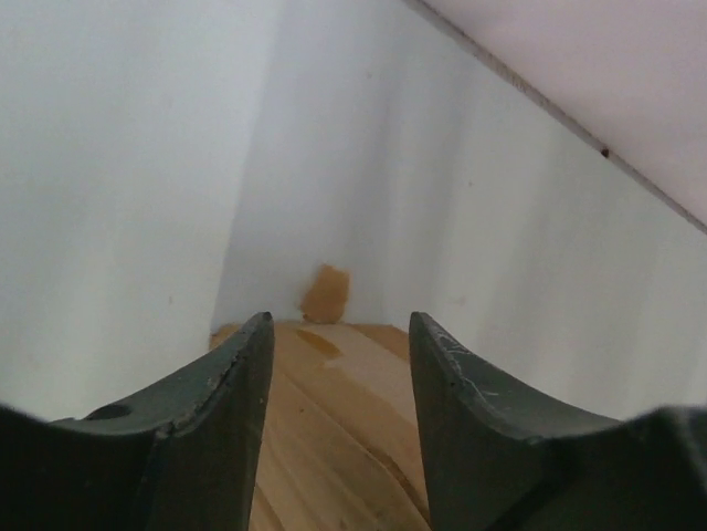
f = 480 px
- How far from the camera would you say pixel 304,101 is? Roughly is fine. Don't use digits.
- two hundred eighty-three millimetres
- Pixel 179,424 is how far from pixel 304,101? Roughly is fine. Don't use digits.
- two hundred forty-seven millimetres
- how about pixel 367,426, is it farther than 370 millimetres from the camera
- nope
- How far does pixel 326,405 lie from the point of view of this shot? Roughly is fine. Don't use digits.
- two hundred thirty millimetres
